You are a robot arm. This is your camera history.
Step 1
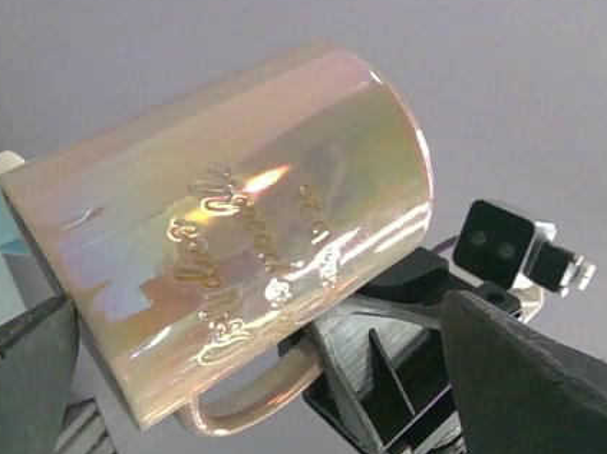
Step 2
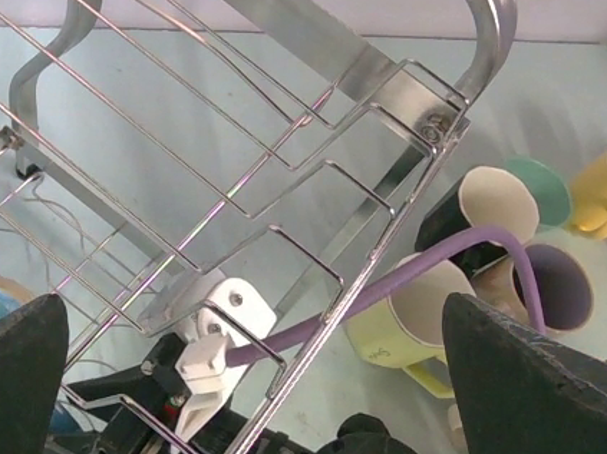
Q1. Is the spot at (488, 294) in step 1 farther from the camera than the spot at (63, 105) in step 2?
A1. No.

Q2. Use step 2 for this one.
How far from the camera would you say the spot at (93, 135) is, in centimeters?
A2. 59.8 cm.

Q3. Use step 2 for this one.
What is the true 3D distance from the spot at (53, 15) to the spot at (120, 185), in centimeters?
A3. 20.4 cm.

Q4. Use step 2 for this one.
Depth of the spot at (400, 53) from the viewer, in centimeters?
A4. 78.8 cm.

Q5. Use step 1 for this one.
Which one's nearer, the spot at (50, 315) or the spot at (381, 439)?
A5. The spot at (50, 315).

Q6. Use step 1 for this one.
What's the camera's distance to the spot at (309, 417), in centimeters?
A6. 75.2 cm.

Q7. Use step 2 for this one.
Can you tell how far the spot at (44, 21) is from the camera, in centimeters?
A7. 63.1 cm.

